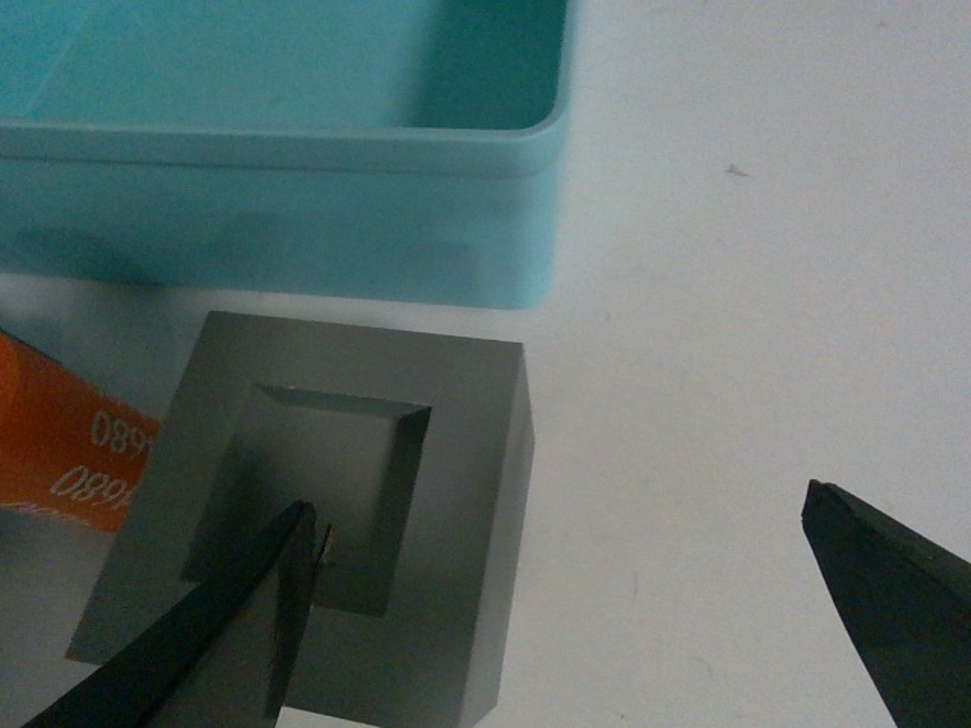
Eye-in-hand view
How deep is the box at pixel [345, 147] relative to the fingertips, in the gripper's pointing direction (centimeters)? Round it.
10 cm.

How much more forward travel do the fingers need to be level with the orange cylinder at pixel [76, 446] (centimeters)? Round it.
8 cm.

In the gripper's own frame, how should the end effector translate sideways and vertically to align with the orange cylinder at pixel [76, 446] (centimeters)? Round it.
14 cm to the left, then 5 cm down.

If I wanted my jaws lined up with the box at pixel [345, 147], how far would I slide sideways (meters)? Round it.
0.05 m to the left.

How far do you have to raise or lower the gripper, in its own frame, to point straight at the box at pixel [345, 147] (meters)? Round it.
0.04 m up.

